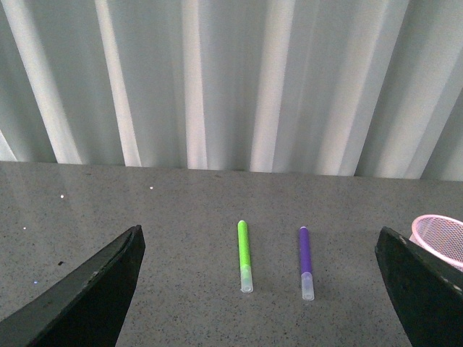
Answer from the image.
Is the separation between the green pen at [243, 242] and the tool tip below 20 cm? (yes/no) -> no
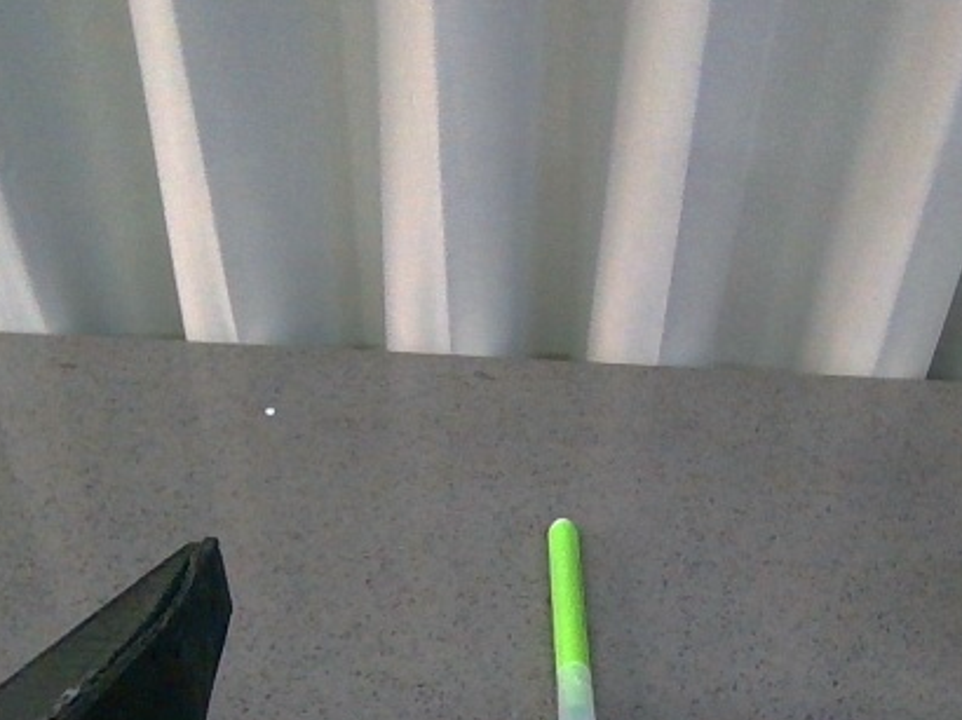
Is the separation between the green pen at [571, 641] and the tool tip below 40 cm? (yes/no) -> yes
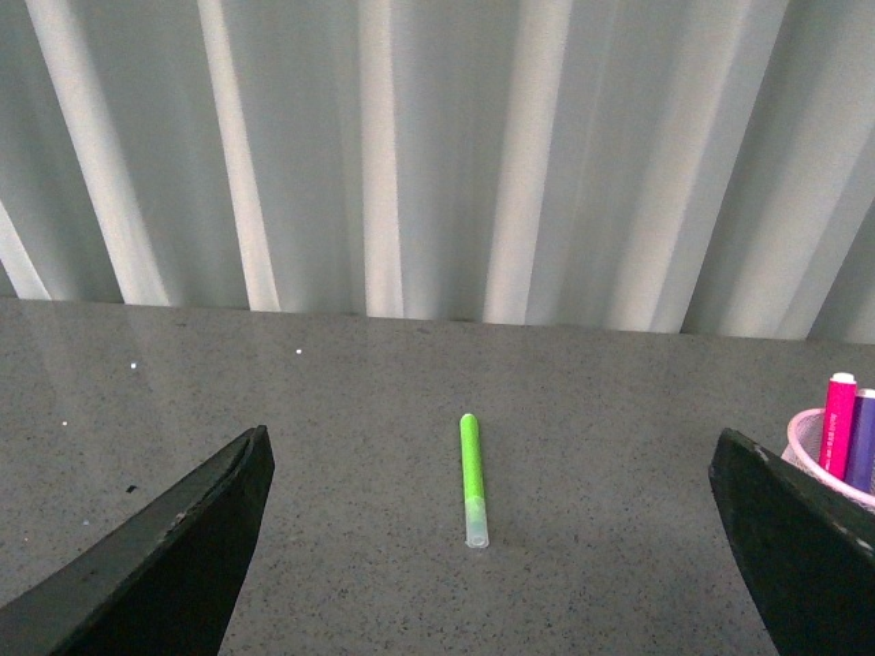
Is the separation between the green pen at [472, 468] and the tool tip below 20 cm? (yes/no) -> no
